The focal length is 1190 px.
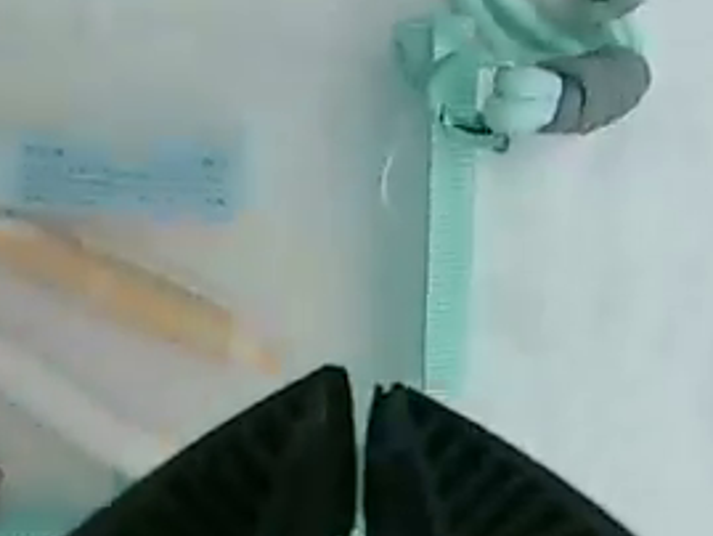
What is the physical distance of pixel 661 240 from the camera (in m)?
0.275

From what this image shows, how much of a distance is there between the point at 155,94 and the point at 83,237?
3.6 centimetres

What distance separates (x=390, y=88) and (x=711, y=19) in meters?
0.074

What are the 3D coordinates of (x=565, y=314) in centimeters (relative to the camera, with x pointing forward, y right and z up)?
(27.8, 4.9, -1.1)

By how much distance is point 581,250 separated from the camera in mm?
275

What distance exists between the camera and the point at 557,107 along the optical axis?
253 millimetres

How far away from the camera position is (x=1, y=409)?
0.909ft

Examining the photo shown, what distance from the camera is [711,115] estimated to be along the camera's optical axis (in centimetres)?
27.0

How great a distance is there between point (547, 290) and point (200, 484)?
0.174m

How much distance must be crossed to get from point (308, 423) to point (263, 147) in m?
0.151

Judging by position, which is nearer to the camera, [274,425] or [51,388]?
[274,425]

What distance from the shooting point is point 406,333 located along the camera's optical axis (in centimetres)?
27.9

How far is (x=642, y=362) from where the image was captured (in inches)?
11.02

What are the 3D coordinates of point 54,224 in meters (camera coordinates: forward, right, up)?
(0.270, -0.067, 0.010)

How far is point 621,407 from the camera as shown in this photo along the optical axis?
0.925 ft

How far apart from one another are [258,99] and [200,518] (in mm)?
168

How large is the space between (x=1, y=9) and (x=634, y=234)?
0.489 ft

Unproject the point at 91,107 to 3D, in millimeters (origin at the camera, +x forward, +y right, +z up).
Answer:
(265, -58, 35)

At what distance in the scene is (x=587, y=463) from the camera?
0.285 metres

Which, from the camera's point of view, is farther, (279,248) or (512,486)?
(279,248)
